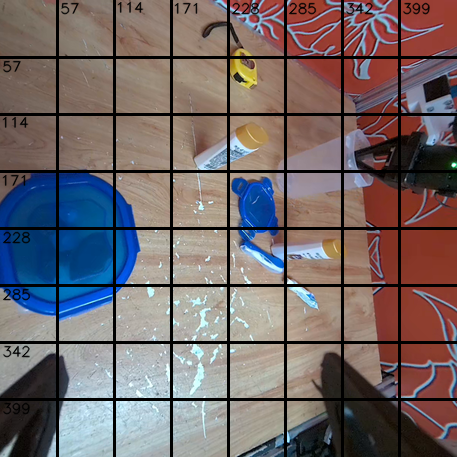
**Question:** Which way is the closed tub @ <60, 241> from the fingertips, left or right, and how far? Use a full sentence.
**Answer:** Seen from the wrist camera, the closed tub @ <60, 241> is offset from the fingertips by 8.2 cm left.

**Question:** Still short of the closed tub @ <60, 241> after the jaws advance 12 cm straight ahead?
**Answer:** No

